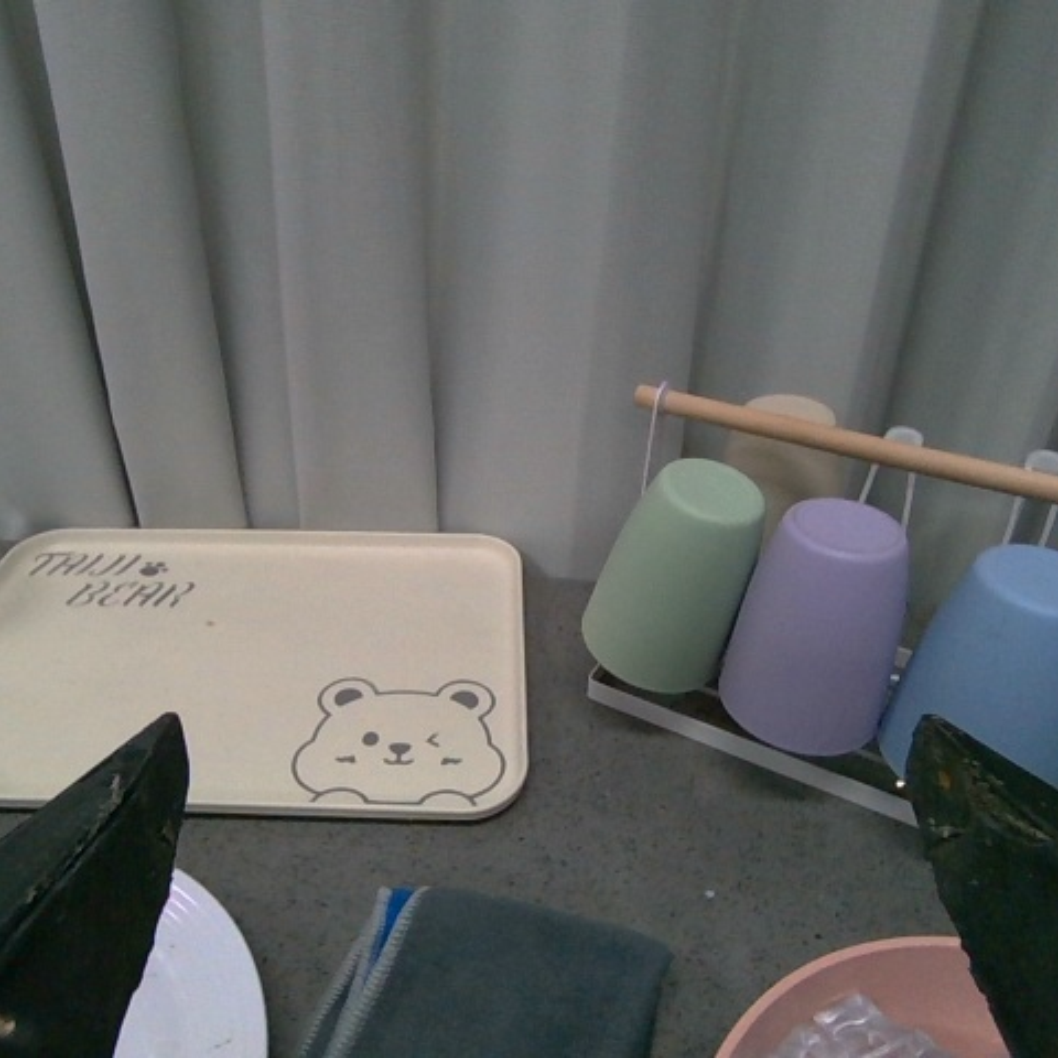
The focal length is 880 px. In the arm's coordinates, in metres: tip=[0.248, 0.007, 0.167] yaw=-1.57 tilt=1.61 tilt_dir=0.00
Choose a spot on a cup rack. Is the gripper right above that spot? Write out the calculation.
Cup rack: at (770, 419)
Going straight down, the gripper lands: below the image
Error right in the image ≈ 0.157 m
Error up in the image ≈ 0.372 m
Image right, in the arm's axes = (cos(yaw), sin(yaw)) = (cos(-1.57), sin(-1.57)) = (0.001, -1.000)
Image up, in the arm's axes = (-sin(yaw), cos(yaw)) = (1.000, 0.001)
Move = error right · image right + error up · image up = 0.157 · (0.001, -1.000) + 0.372 · (1.000, 0.001) = (0.372, -0.157) m
Target = tip + move = (0.248, 0.007) + (0.372, -0.157) = (0.620, -0.150) m
Distance to move = √(0.372² + (-0.157)²) = 0.404 m
Lined up (within 0.02 m)? 0.404 ≥ 0.02, so no
